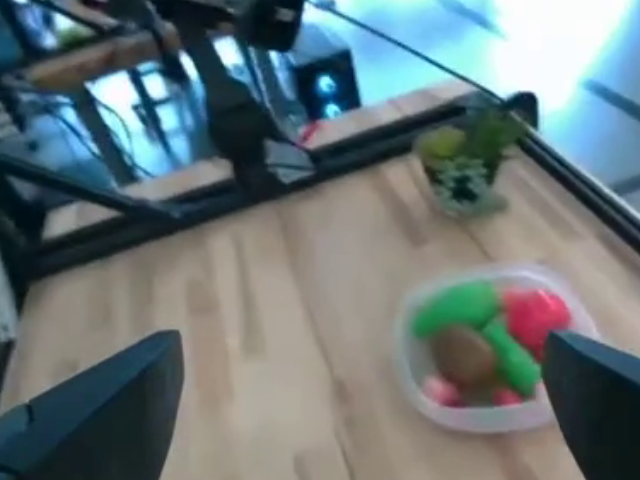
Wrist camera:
With the gripper as reference, the brown kiwi-like ball at <463, 354> sits to the right.
Ignoring sideways offset, the brown kiwi-like ball at <463, 354> is ahead of the fingertips along the tool axis by 13 inches.
